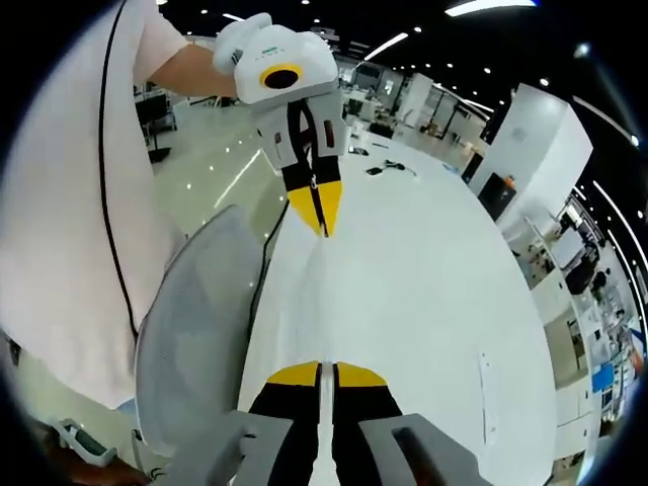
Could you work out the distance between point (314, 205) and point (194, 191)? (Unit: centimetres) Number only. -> 258.3
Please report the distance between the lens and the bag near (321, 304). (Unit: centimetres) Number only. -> 44.5
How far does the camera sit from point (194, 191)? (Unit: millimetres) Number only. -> 2103
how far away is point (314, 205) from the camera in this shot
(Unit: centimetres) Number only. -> 17.1
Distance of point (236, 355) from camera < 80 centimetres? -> yes
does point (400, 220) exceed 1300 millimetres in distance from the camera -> no
